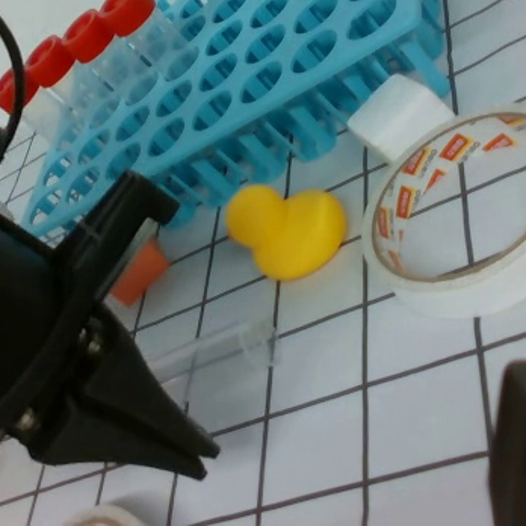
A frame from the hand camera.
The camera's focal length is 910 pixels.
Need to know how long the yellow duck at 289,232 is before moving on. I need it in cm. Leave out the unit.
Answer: 5.4
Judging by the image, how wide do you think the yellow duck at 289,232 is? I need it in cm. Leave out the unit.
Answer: 3.7
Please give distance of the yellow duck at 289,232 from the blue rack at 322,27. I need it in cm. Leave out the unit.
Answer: 10.5
